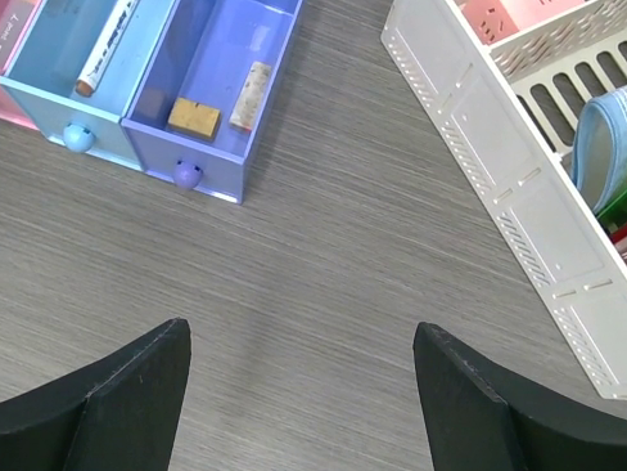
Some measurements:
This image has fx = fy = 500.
Should the TCP slide left or right to align with the pen?
Answer:
left
if the hand moves 39 cm straight ahead, does it still fall short of the purple bin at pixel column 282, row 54
Answer:
no
Is the gold clip sitting left or right of the fingertips?
Answer:
left
